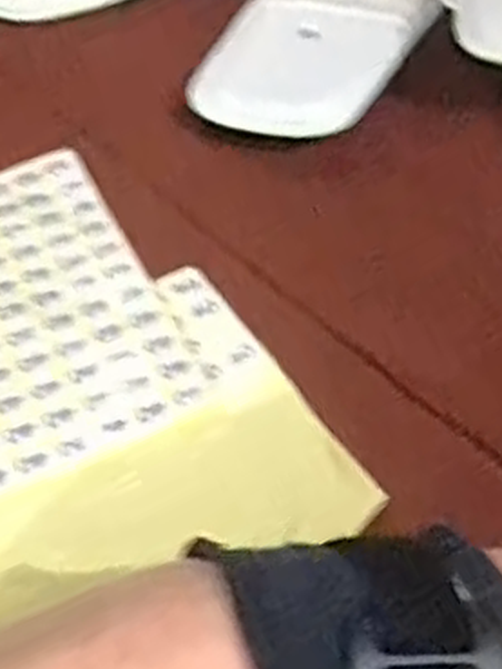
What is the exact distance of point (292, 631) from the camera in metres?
0.211

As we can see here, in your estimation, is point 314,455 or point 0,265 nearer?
point 314,455

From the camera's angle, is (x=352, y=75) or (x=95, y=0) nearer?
(x=352, y=75)

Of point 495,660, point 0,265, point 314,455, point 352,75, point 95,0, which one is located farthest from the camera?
point 95,0

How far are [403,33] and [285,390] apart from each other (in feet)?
0.659

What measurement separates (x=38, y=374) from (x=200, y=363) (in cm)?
5.7

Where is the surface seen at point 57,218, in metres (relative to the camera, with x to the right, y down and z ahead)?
(-0.077, -0.046, 0.418)

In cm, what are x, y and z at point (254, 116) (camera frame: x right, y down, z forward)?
(0.2, -9.2, 43.9)

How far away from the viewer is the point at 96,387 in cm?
36.0

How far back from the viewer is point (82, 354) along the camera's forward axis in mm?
371

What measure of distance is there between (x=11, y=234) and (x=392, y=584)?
0.249 metres

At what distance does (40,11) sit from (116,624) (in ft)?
1.265

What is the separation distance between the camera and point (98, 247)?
405 mm

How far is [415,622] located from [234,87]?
0.954 ft

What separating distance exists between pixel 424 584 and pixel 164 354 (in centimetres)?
16.6

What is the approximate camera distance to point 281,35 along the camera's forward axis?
47.5 cm

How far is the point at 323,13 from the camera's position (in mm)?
483

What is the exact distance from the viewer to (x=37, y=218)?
1.380ft

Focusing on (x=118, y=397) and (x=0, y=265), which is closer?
(x=118, y=397)

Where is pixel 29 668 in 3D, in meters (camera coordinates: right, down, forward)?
(-0.043, 0.066, 0.201)

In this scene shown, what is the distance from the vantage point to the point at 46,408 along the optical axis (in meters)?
0.356

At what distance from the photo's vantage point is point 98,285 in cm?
39.1

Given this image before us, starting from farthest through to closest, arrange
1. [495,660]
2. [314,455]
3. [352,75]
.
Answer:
1. [352,75]
2. [314,455]
3. [495,660]
